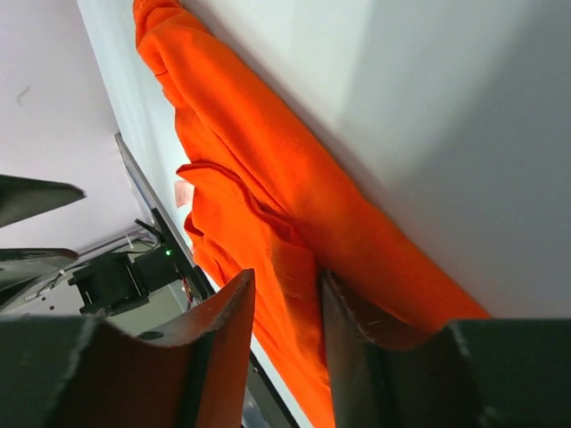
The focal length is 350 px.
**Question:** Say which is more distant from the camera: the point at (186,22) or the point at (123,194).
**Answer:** The point at (123,194)

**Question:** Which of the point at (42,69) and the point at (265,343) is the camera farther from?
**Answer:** The point at (42,69)

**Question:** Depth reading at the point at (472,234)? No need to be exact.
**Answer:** Roughly 99 millimetres

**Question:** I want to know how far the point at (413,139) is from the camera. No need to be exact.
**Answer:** Roughly 104 millimetres

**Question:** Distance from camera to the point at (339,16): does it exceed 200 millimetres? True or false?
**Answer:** False

